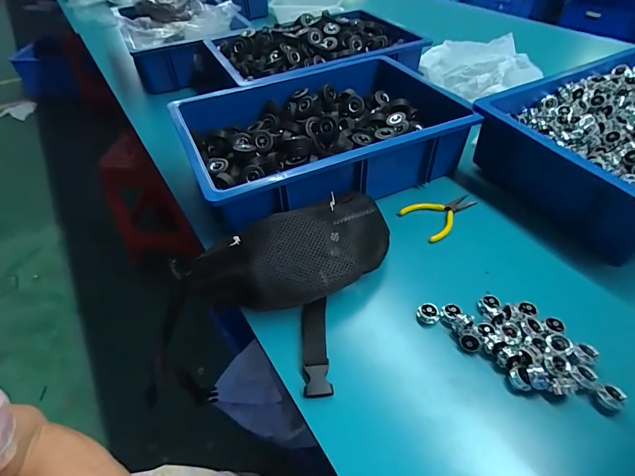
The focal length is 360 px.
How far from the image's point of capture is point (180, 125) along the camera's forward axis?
1.927 ft

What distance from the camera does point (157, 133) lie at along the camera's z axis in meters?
1.088

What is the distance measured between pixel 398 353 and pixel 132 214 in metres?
1.250

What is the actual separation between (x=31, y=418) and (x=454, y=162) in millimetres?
639

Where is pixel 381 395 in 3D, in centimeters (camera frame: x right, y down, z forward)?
(6.9, 16.9, 39.0)

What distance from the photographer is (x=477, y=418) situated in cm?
36.6

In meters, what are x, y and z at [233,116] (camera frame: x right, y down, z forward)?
(-0.169, -0.243, 0.727)

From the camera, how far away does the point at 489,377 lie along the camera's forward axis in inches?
15.50

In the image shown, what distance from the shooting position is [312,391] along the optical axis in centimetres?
37.6

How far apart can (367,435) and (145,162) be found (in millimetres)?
1123

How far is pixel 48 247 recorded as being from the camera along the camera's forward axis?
157.7 cm

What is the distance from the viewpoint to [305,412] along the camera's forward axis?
0.379 meters

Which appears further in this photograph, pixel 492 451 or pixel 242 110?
pixel 242 110

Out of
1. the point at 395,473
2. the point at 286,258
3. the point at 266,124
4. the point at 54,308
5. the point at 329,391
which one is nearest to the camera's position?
the point at 395,473

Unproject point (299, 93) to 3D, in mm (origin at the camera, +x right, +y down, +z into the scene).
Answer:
(-34, -272, 687)

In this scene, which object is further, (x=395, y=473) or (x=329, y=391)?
(x=329, y=391)

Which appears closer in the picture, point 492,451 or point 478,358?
point 492,451

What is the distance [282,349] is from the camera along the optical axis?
16.83 inches

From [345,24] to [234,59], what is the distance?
27.3 centimetres

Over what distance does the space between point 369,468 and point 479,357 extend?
0.169m

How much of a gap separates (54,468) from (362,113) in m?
0.653

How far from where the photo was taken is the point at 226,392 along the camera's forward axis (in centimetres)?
83.6

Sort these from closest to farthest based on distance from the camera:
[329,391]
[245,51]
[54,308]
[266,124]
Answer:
[329,391] → [266,124] → [245,51] → [54,308]
